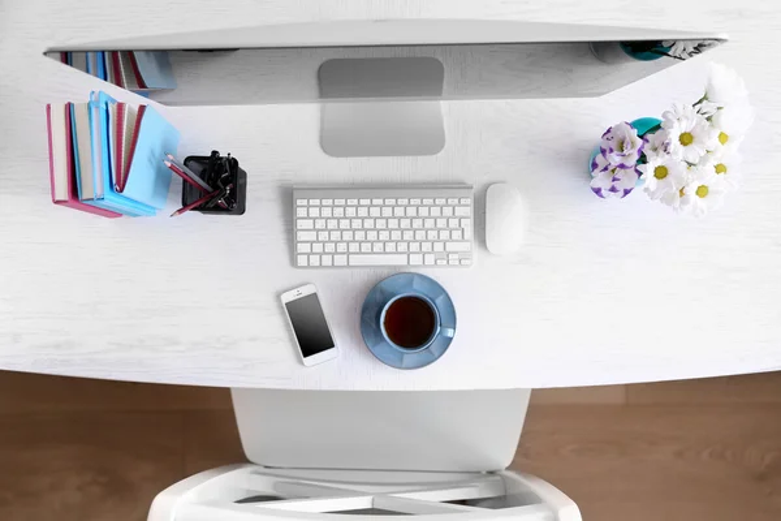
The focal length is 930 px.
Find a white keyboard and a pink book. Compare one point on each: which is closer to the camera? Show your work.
White keyboard: pixel (384, 227), depth ≈ 131.9 cm
Pink book: pixel (65, 162), depth ≈ 116.1 cm
Depths: 116.1 < 131.9
Closer: pink book
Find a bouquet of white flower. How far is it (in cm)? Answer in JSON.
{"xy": [680, 150], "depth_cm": 115.3}
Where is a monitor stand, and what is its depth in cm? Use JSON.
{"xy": [382, 107], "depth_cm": 132.4}
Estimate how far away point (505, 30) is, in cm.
97.8
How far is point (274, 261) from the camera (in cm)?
133.5
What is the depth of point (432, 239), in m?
1.315
